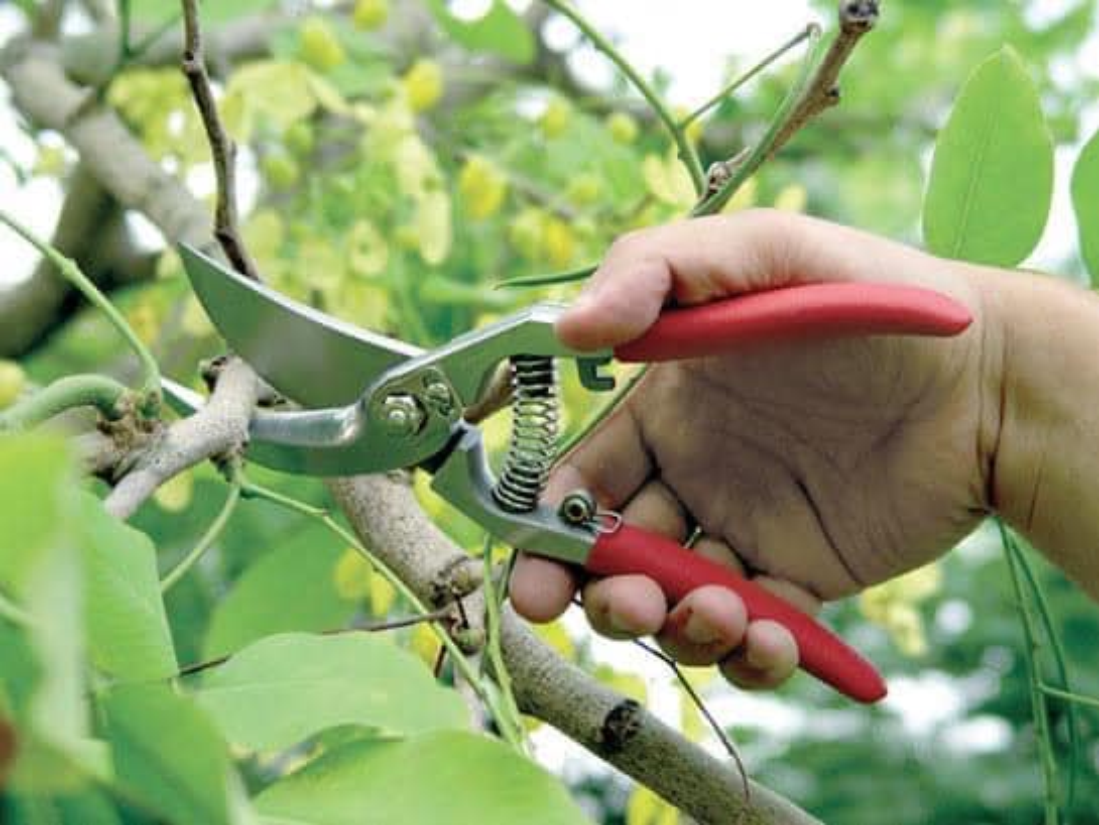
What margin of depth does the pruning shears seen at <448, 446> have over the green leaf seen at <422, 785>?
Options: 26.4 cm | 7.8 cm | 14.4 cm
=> 26.4 cm
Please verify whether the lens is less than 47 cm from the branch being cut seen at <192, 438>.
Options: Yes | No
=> No
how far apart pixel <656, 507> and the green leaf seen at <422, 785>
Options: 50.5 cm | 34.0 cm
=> 34.0 cm
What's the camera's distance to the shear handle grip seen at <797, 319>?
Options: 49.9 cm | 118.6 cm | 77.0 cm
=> 77.0 cm
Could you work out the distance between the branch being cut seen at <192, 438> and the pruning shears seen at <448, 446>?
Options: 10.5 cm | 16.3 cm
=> 10.5 cm
